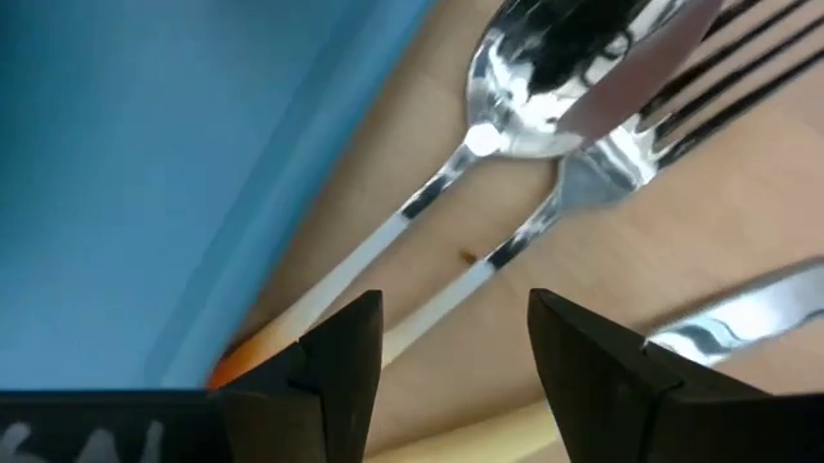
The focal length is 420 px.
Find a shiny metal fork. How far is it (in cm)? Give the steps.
Position in the image: (608, 171)
Opposite edges: (576, 153), (612, 204)
Apparent span = √((612 - 576)² + (204 - 153)²) = 62 px
Actual span ≈ 1.8 cm
Depth = focal length × actual span / apparent span = 420 × 1.8 / 62 = 12.2 cm
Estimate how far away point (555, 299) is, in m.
0.098
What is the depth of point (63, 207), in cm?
12.8
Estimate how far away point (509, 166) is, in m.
0.115
